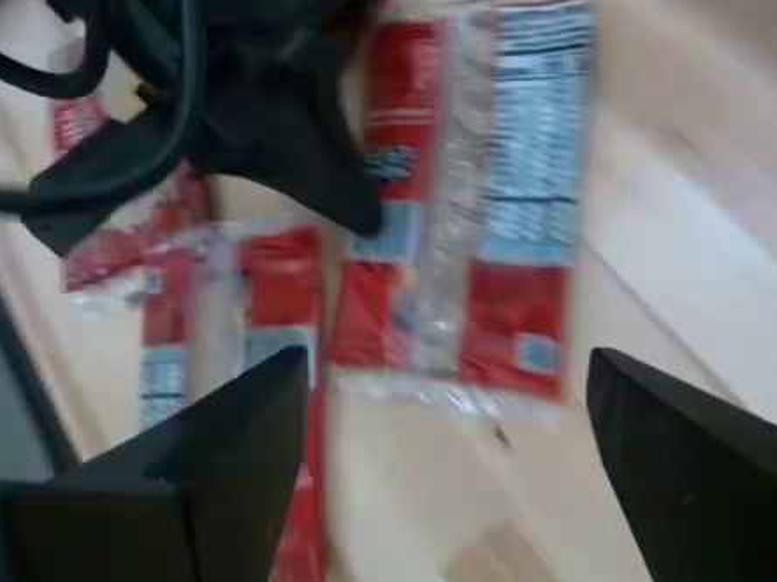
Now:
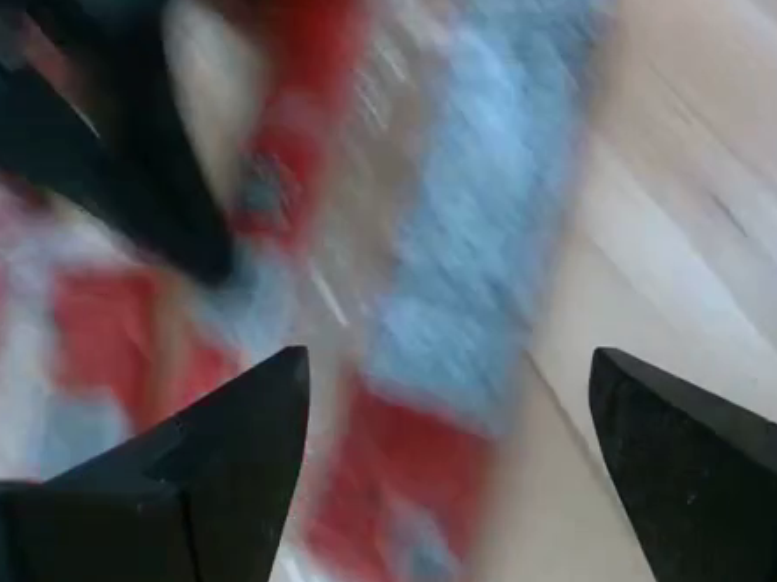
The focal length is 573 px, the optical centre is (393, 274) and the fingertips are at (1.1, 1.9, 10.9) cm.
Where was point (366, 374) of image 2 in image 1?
[481, 261]
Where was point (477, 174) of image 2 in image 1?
[532, 141]
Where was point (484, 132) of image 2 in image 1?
[529, 113]
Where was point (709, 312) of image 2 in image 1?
[700, 211]
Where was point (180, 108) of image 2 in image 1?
[349, 128]
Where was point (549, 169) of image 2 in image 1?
[573, 130]
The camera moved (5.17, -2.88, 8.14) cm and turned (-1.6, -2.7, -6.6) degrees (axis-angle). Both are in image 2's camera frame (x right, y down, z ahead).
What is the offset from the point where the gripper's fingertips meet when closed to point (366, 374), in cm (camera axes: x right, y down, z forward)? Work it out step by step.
In image 1: (481, 261)
Lens distortion: small
Without the rotation = (481, 261) rotated by (1.6, 2.7, 6.6) degrees = (511, 257)
Parallax in x = 511 - 366 = 145 px
Pixels from centre = 511 - 393 = 118 px
Depth = (focal length * move right - pixels from centre * move ahead) / parallax = (573 * 5.17 - 118 * 8.14) / 145 = (2962.41 - 960.52) / 145 = 2001.89 / 145 = 13.8 cm
Right of the camera = (x - centre x) * depth / focal length = (366 - 393) * 13.8 / 573 = -0.7 cm
Down from the camera = (y - centre y) * depth / focal length = (374 - 274) * 13.8 / 573 = 2.4 cm
From the fingertips = (right, down, depth) - fingertips = (-0.7, 2.4, 13.8) - (1.1, 1.9, 10.9) = (-1.8, 0.5, 2.9) cm
Between the fingers? no
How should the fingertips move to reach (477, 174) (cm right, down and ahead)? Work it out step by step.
In image 1: (532, 141)
Lens distortion: small
Without the rotation = (532, 141) rotated by (1.6, 2.7, 6.6) degrees = (578, 141)
Parallax in x = 578 - 477 = 101 px
Pixels from centre = 578 - 393 = 185 px
Depth = (focal length * move right - pixels from centre * move ahead) / parallax = (573 * 5.17 - 185 * 8.14) / 101 = (2962.41 - 1505.9) / 101 = 1456.51 / 101 = 14.4 cm
Right of the camera = (x - centre x) * depth / focal length = (477 - 393) * 14.4 / 573 = 2.1 cm
Down from the camera = (y - centre y) * depth / focal length = (174 - 274) * 14.4 / 573 = -2.5 cm
From the fingertips = (right, down, depth) - fingertips = (2.1, -2.5, 14.4) - (1.1, 1.9, 10.9) = (1.0, -4.4, 3.5) cm
Between the fingers? no
